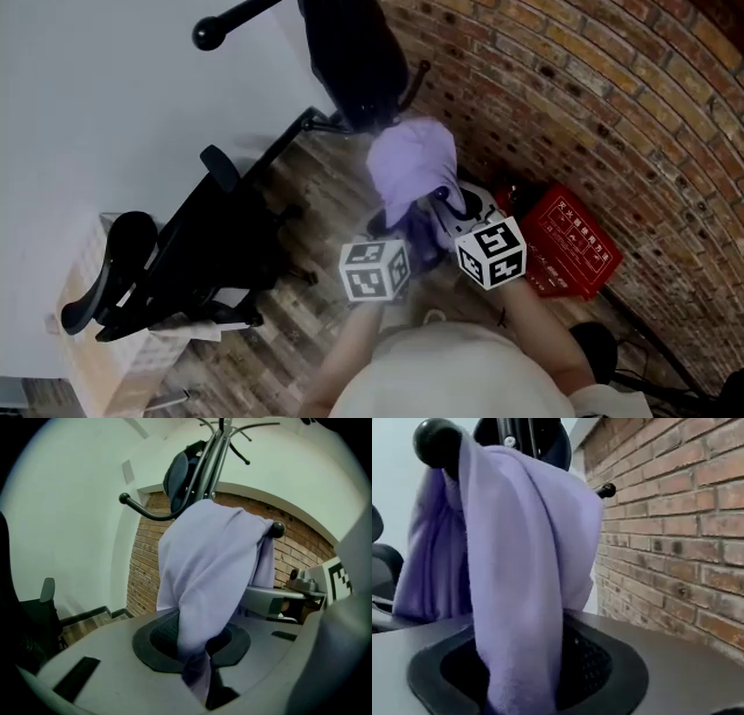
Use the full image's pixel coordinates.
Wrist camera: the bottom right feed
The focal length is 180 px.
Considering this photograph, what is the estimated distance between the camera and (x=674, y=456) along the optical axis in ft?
1.24

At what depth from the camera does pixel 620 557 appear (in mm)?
758

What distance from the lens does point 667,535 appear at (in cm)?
48.5

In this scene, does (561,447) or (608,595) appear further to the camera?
(608,595)

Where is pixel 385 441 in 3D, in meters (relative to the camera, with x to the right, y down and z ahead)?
(-1.239, -0.839, 0.678)

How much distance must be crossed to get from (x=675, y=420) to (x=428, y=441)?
21.70 inches

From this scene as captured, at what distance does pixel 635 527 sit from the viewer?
2.055 feet

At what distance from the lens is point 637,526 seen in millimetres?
612

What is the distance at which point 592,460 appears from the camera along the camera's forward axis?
2.632 ft

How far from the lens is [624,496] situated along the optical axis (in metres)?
0.64

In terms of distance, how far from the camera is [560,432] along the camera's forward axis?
19.8cm

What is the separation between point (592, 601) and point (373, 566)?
3.422 ft

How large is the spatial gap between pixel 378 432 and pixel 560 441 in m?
1.60

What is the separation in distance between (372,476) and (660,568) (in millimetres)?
1746

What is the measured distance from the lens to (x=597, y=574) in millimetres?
1011

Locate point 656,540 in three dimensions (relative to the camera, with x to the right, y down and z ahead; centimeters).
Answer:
(31.4, -6.9, 53.3)

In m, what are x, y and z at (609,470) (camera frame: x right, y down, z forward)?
(0.238, -0.403, 0.691)

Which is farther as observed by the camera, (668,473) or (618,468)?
(618,468)

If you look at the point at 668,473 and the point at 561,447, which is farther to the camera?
the point at 668,473

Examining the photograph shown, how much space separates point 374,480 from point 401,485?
0.26 metres

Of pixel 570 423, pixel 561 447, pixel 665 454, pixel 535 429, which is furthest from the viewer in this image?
pixel 570 423

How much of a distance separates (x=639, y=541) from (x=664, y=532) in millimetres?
123

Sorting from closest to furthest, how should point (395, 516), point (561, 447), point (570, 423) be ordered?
point (561, 447) < point (570, 423) < point (395, 516)
